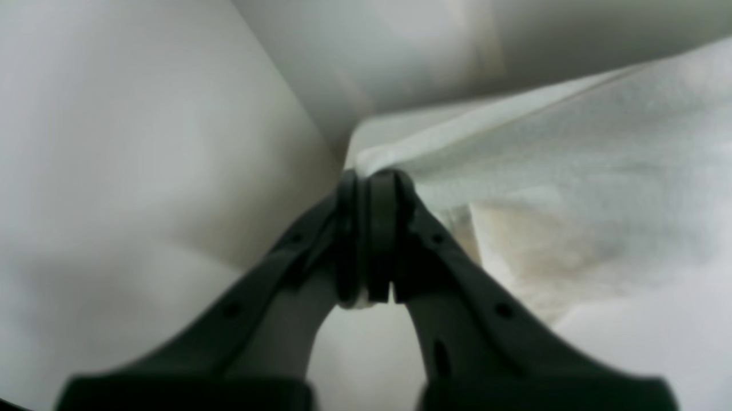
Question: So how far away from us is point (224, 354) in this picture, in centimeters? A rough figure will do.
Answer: It's 5cm away.

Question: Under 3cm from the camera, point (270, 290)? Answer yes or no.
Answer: No.

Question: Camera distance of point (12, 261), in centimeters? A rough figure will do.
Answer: The camera is 24cm from point (12, 261).

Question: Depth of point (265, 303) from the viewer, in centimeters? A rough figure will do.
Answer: The camera is 6cm from point (265, 303).

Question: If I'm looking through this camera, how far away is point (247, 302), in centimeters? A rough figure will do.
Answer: The depth is 6cm.

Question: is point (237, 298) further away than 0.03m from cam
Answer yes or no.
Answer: Yes.

